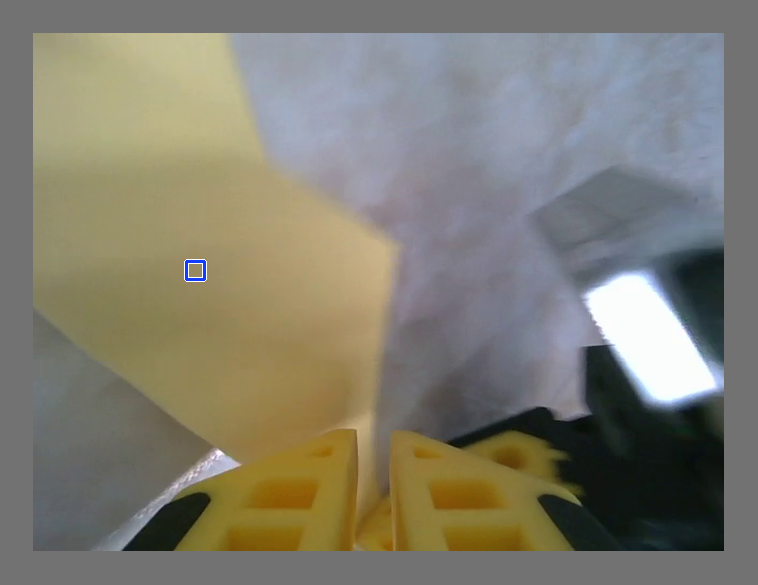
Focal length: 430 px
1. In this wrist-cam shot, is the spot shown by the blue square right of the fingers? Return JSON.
{"answer": false}
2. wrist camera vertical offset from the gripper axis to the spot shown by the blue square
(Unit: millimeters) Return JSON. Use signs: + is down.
{"down_mm": -37}
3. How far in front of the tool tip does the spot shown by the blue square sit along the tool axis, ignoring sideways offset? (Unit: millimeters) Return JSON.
{"answer_mm": 15}
